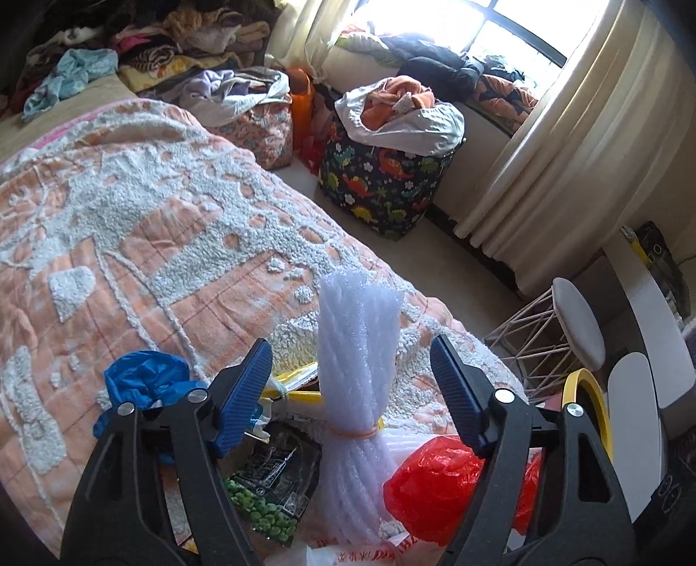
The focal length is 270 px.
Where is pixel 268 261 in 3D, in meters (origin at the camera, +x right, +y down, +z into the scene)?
(-0.065, -0.013, 0.215)

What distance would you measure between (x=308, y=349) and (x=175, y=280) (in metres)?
0.12

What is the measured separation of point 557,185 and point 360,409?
4.056 feet

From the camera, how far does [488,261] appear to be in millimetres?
1293

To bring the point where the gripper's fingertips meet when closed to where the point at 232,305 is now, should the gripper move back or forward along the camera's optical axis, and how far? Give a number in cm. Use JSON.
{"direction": "forward", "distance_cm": 4.9}

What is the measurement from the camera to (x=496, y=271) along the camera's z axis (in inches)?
50.94

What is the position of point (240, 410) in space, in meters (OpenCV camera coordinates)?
(-0.036, 0.045, 0.077)

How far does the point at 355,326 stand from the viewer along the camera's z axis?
11.4 centimetres

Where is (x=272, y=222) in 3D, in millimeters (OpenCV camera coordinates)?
(-71, -53, 245)

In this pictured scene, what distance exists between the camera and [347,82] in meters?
1.18

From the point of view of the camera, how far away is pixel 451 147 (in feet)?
2.73

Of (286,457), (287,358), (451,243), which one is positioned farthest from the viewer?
(451,243)

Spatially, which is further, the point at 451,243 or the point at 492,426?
the point at 451,243

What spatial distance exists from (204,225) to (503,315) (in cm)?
132.8

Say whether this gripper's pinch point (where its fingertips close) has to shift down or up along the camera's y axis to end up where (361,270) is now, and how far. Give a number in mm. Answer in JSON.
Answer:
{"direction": "up", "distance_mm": 42}

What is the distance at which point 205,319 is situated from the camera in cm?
16.6

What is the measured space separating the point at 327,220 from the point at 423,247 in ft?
3.28

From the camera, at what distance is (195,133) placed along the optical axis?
30.7cm

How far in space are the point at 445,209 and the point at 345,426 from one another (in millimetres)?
1333

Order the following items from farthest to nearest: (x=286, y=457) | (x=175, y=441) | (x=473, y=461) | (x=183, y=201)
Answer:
(x=183, y=201) > (x=286, y=457) > (x=473, y=461) > (x=175, y=441)

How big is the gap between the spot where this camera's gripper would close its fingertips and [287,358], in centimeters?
6.4

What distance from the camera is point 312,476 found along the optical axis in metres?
0.12

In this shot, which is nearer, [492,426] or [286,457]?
[492,426]

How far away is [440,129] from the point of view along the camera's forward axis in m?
0.78

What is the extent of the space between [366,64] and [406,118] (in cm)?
66.1

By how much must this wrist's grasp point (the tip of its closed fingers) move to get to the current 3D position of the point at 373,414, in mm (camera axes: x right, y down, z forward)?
(12, 31, -14)

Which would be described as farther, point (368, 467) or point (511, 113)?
point (511, 113)
